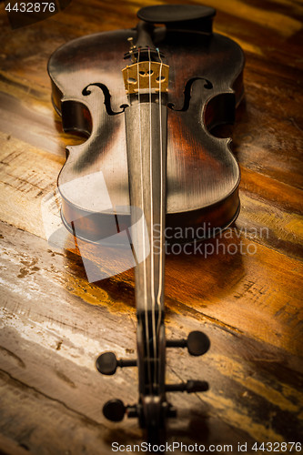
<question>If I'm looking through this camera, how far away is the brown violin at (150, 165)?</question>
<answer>61.3 centimetres</answer>
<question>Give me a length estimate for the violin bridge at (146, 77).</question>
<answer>4.7 centimetres</answer>
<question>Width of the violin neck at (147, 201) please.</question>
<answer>2.8 centimetres</answer>
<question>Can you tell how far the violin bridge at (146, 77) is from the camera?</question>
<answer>71.7 centimetres</answer>
